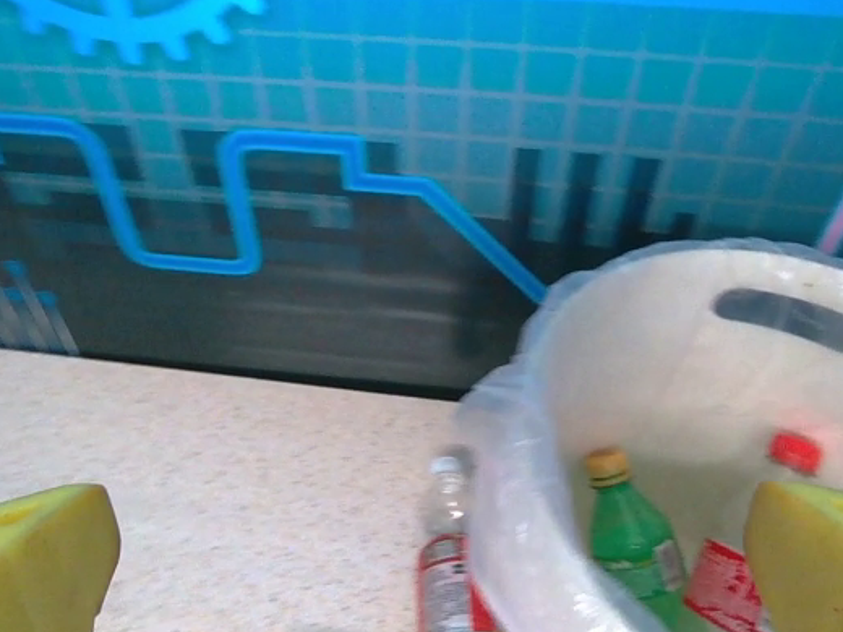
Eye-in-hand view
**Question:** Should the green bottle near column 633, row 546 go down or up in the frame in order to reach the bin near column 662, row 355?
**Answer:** up

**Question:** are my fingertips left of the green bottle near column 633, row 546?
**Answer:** Yes

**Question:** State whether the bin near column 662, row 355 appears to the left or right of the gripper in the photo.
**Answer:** right

